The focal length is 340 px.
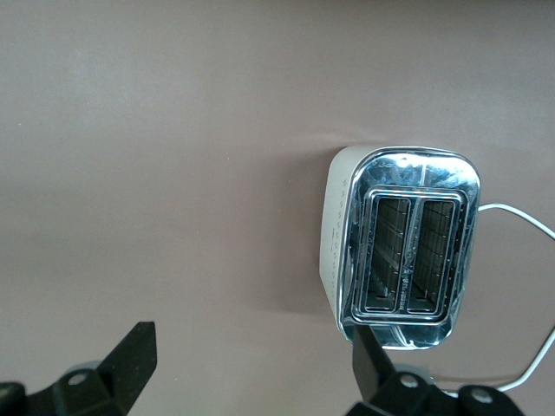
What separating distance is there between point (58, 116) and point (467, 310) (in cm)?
76.8

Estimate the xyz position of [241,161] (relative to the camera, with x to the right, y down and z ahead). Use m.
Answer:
(-0.062, -0.077, 0.542)

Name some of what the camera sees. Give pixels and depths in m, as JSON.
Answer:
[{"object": "toaster", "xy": [408, 251], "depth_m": 0.395}]

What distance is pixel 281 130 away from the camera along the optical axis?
20.99 inches

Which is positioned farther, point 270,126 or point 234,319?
point 234,319

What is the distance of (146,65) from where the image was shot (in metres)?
0.508

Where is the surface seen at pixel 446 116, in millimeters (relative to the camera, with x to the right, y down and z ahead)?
(267, -149, 535)

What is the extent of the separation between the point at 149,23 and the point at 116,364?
0.524 meters

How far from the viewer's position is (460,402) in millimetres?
97

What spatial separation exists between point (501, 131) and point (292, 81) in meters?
0.350

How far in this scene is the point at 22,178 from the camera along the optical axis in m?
0.538

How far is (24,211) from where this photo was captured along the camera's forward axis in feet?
1.802

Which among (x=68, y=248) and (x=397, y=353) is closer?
(x=68, y=248)

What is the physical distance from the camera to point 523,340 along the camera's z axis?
619 mm

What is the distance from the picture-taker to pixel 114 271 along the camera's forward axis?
0.575 metres

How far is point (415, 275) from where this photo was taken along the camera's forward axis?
1.478ft

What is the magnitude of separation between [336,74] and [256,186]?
0.216m
